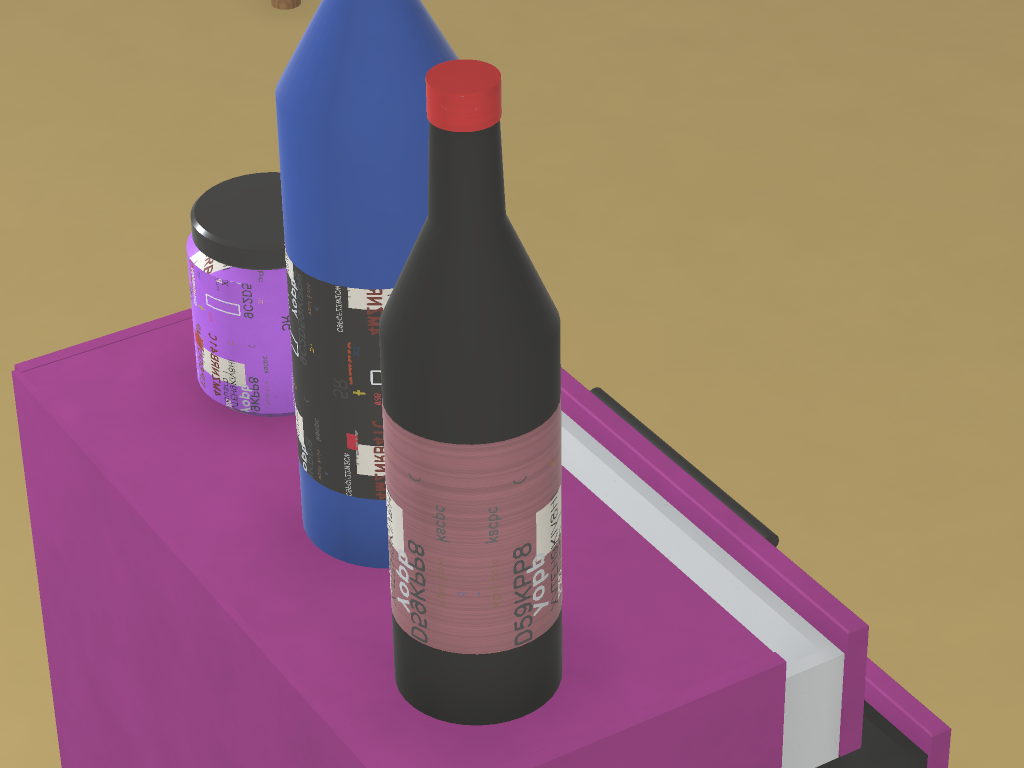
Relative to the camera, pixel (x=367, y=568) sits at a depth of 1.4 m.
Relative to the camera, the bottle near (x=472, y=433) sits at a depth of 1.2 m.
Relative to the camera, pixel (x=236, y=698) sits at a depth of 1.4 m.
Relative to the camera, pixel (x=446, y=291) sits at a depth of 1.2 m.
